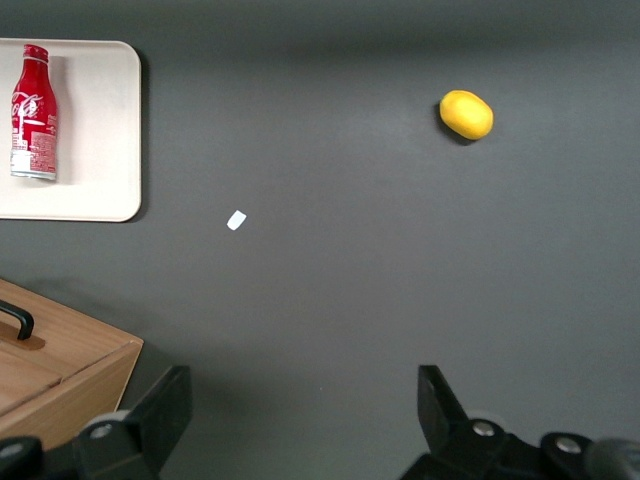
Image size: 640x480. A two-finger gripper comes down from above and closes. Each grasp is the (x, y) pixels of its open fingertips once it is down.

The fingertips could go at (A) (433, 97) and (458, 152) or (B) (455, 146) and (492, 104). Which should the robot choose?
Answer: B

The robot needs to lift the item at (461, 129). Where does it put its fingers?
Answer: [[445, 139], [480, 92]]

